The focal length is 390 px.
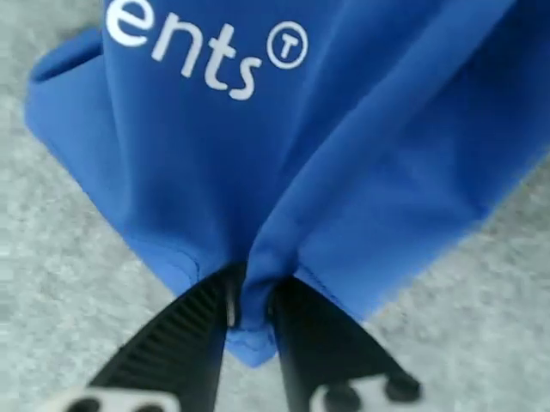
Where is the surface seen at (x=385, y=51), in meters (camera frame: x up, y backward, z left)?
(0.046, -0.115, -0.033)

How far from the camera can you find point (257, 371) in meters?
0.17

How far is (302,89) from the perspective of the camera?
0.12 m

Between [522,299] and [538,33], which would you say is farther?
[522,299]

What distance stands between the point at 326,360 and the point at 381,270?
5.4 cm

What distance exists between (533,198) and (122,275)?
0.16 metres

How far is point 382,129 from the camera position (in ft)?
0.39

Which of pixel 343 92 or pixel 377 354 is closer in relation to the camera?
pixel 377 354

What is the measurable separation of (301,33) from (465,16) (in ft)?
0.15

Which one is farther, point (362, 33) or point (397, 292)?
point (397, 292)

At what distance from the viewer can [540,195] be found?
0.13 m

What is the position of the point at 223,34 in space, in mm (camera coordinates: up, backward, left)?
(52, -117, 15)

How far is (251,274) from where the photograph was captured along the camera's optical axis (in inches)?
4.91

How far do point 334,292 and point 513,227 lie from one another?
0.07 m

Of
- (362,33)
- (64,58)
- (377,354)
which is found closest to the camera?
(377,354)

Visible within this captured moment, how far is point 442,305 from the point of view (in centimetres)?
14.8

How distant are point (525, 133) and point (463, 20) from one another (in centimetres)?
3.8

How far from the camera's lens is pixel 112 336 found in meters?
0.19

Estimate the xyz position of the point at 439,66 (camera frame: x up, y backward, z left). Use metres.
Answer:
(0.040, -0.112, -0.048)

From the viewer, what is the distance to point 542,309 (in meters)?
0.14

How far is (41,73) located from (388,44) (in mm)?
119

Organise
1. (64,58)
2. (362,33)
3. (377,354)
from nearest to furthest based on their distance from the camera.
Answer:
(377,354), (362,33), (64,58)

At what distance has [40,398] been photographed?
21.2cm
